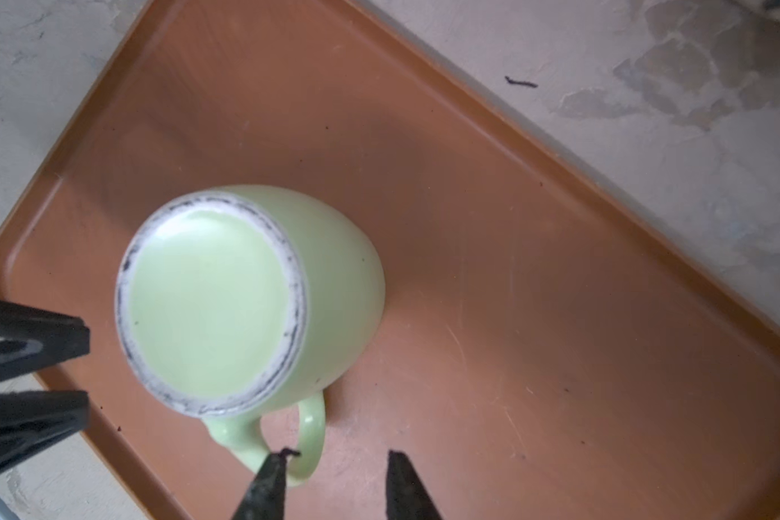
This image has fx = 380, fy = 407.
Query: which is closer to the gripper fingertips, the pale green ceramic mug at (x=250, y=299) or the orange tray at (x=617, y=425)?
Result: the pale green ceramic mug
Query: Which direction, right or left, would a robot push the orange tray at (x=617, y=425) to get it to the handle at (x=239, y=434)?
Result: left
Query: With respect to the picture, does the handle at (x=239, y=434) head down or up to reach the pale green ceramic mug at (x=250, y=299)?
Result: up
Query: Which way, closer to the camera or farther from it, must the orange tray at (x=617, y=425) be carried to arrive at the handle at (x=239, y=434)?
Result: closer
